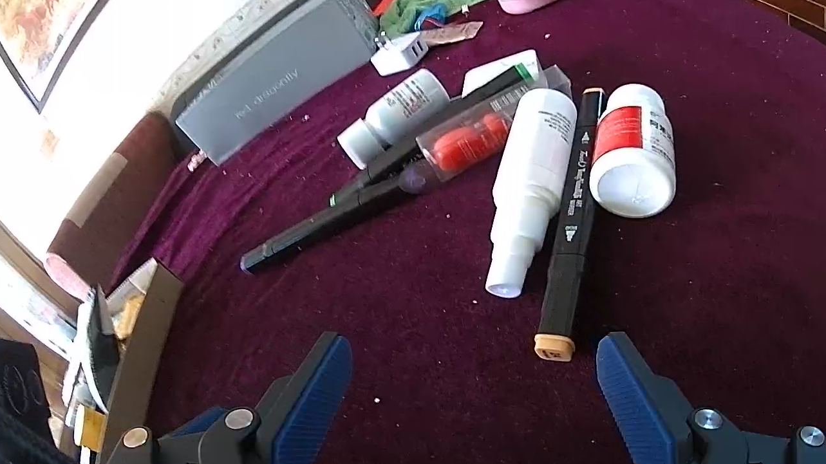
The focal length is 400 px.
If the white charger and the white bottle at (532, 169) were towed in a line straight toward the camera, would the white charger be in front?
no

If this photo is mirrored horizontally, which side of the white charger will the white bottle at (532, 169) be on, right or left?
left

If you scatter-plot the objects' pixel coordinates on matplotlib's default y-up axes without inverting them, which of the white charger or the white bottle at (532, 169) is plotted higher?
the white bottle

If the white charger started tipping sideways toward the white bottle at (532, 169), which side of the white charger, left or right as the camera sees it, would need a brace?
right

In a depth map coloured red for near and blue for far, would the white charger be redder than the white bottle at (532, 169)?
no

